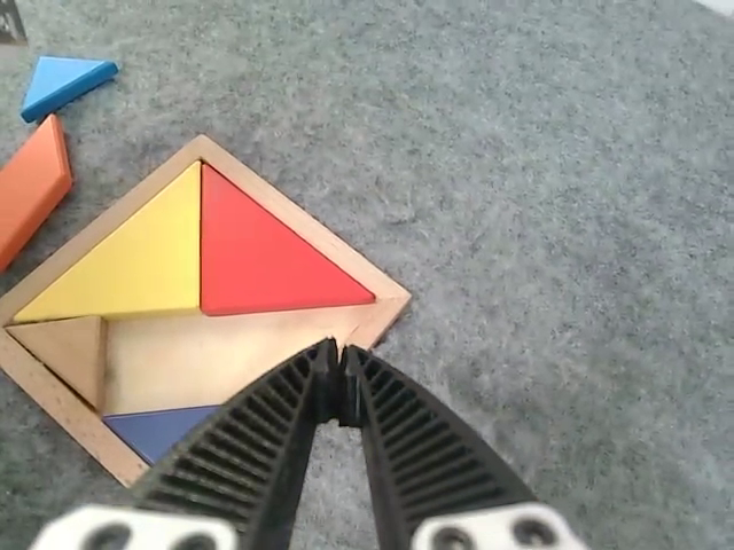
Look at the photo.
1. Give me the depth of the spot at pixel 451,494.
8.3 centimetres.
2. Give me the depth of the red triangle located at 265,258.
21.5 centimetres.
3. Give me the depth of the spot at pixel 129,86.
25.0 centimetres.
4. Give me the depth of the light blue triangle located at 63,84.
23.6 centimetres.
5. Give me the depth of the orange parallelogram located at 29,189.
21.4 centimetres.
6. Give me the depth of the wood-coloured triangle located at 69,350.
19.5 centimetres.
